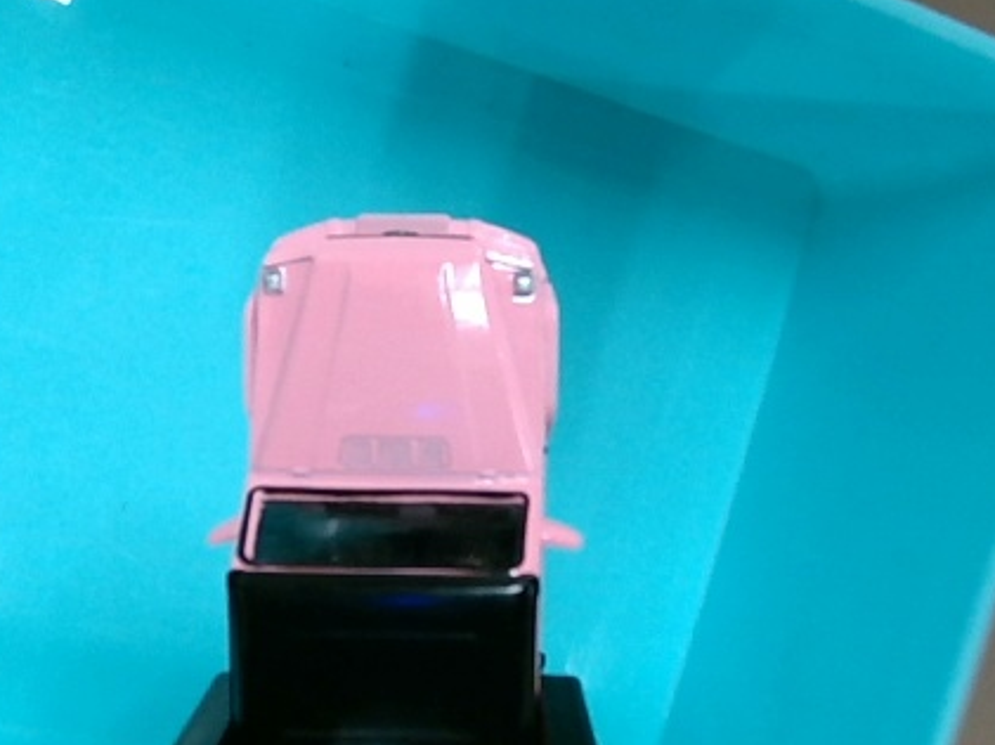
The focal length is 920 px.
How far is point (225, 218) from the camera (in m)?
0.257
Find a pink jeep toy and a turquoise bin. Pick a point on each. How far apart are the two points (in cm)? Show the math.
Pink jeep toy: pixel (400, 329), depth ~ 15.0 cm
Turquoise bin: pixel (34, 69), depth ~ 23.9 cm
Difference in the image plane ~ 12.7 cm
Depth difference = 23.9 - 15.0 = 8.9 cm
Distance = sqrt(difference in the image plane**2 + depth difference**2) = sqrt(12.7**2 + 8.9**2) = 15.5 cm
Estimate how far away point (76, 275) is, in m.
0.249
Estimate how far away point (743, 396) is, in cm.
31.0
